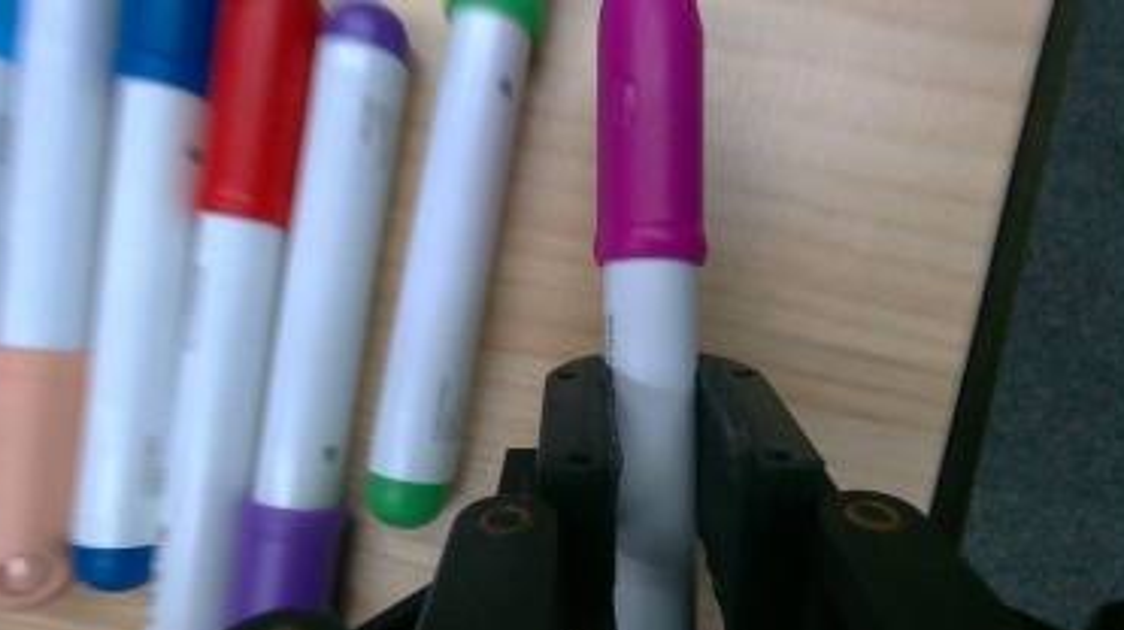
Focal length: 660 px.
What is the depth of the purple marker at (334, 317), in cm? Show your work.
Real size: about 1.4 cm
Opposite edges: (280, 310), (364, 321)
Size in the image = sqrt((364 - 280)^2 + (321 - 310)^2) = 85 px
Distance from the camera = focal length * real size / size in the image = 660 * 1.4 / 85 = 10.9 cm
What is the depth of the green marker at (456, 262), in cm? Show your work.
Real size: about 1.5 cm
Opposite edges: (406, 253), (490, 268)
Size in the image = sqrt((490 - 406)^2 + (268 - 253)^2) = 85 px
Distance from the camera = focal length * real size / size in the image = 660 * 1.5 / 85 = 11.6 cm
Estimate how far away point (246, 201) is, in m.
0.11
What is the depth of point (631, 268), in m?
0.09
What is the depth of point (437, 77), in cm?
12.6
